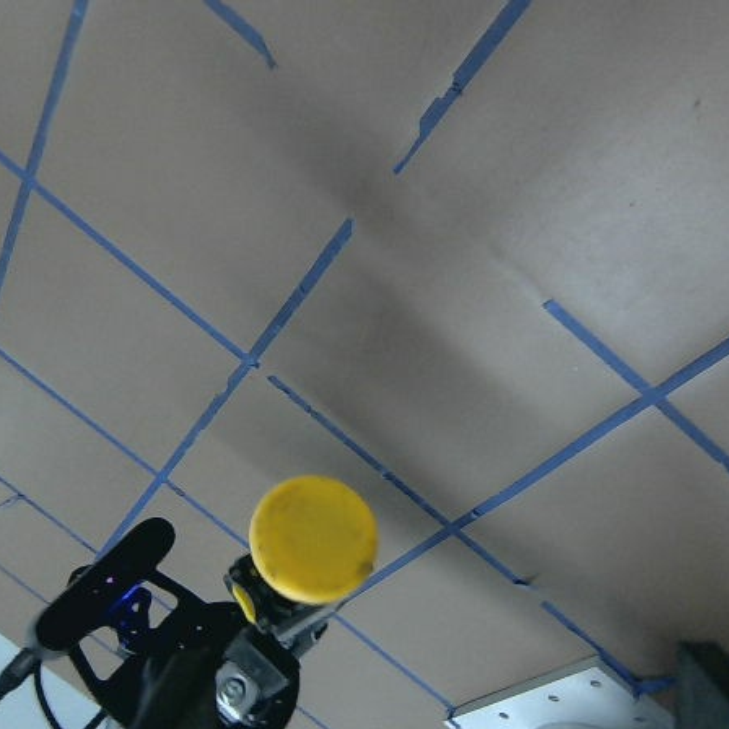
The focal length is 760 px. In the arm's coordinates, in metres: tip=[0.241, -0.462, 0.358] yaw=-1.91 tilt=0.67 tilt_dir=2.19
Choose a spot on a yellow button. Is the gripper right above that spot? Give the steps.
Yellow button: at (311, 536)
Going straight down, the gripper lands at: (668, 135)
Error right in the image ≈ -0.129 m
Error up in the image ≈ -0.172 m
Image right, in the arm's axes = (cos(yaw), sin(yaw)) = (cos(-1.91), sin(-1.91)) = (-0.333, -0.943)
Image up, in the arm's axes = (-sin(yaw), cos(yaw)) = (0.943, -0.333)
Move = error right × image right + error up × image up = -0.129 × (-0.333, -0.943) + (-0.172) × (0.943, -0.333) = (-0.119, 0.179) m
Goal = tip + move = (0.241, -0.462) + (-0.119, 0.179) = (0.122, -0.283) m
Distance to move = √((-0.119)² + 0.179²) = 0.215 m
Lined up (within 0.02 m)? 0.215 ≥ 0.02, so no
